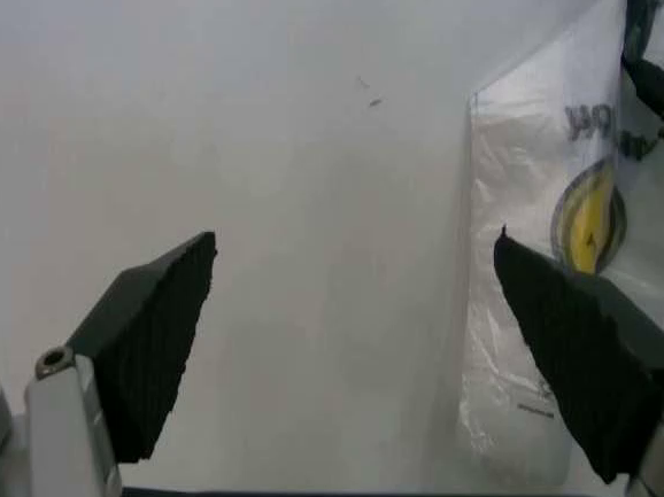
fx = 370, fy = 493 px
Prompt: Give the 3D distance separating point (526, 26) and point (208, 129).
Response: Approx. 32.9 cm

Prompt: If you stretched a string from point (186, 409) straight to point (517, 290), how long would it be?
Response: Approx. 42.5 cm

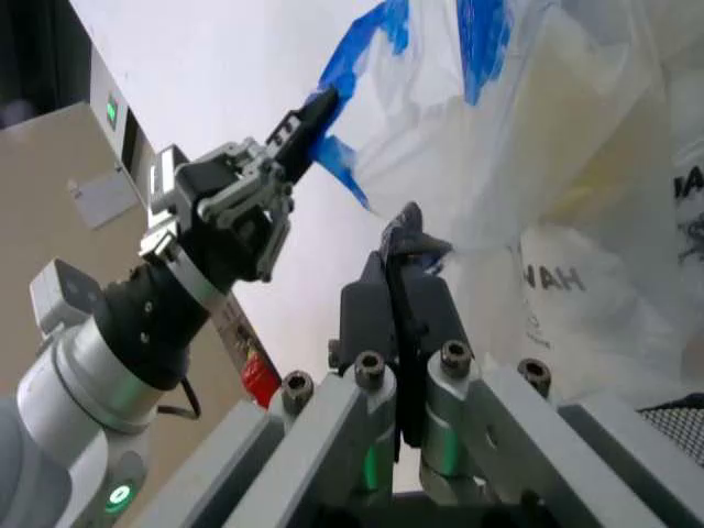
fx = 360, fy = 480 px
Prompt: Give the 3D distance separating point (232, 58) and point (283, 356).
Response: Approx. 51.5 cm

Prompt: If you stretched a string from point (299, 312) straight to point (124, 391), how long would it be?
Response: Approx. 54.5 cm

